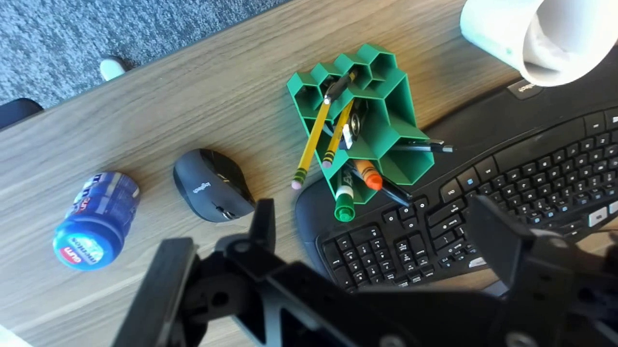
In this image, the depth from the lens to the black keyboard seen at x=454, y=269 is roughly 19.1 inches.
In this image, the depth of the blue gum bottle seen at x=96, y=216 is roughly 12.5 inches.
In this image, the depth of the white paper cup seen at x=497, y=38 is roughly 12.0 inches.
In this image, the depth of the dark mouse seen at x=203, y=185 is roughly 14.8 inches.
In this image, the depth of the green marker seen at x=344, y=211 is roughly 12.6 inches.
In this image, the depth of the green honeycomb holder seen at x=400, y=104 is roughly 13.9 inches.
